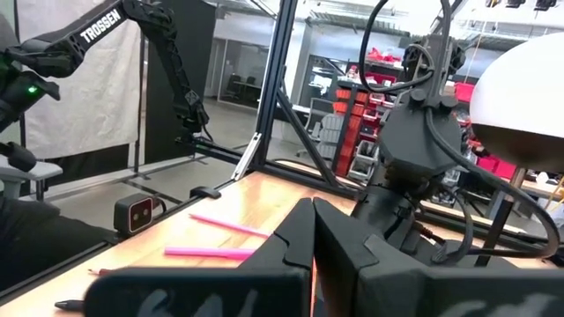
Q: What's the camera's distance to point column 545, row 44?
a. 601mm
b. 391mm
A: b
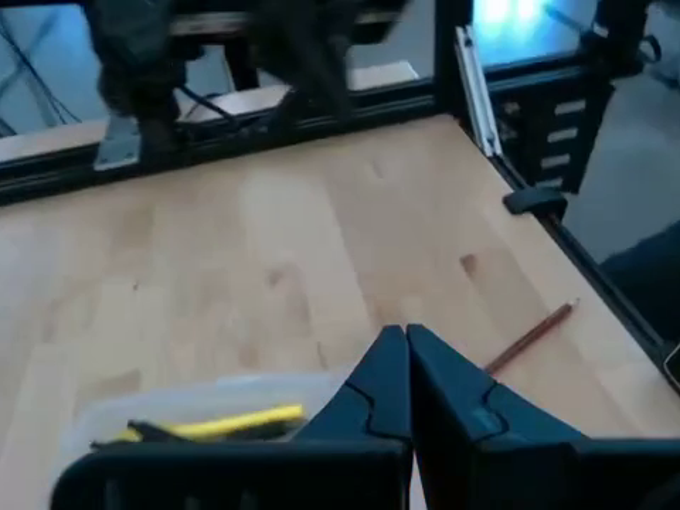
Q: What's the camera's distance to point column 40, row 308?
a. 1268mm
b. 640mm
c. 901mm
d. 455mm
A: d
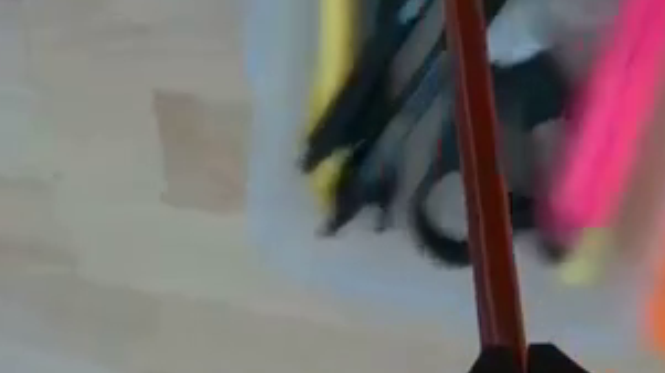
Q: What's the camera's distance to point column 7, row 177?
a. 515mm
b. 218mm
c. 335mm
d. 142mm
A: c
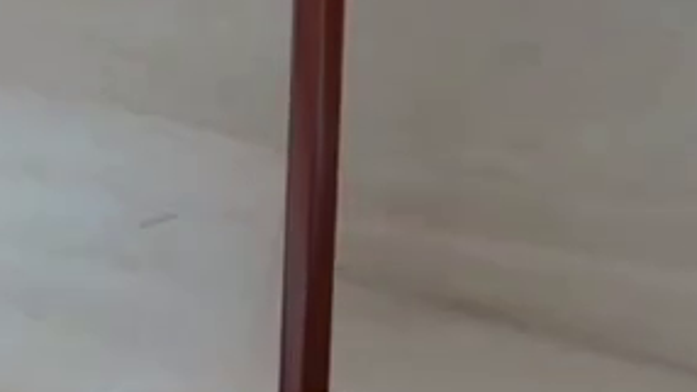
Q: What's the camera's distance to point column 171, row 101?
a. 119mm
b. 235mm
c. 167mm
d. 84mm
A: c
